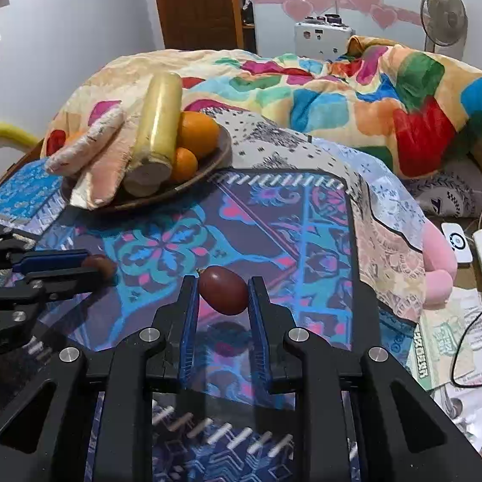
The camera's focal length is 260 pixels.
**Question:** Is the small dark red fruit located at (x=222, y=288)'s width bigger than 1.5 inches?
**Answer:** No.

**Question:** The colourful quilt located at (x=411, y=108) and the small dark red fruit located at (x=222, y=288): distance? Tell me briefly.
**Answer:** Around 22.3 inches.

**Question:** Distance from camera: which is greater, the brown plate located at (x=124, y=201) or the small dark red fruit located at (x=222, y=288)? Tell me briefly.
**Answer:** The brown plate sits farther back.

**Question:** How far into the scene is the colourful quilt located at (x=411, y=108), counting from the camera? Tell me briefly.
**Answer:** Maybe 16.1 inches.

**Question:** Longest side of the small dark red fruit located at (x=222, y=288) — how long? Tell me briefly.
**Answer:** It's 1.0 inches long.

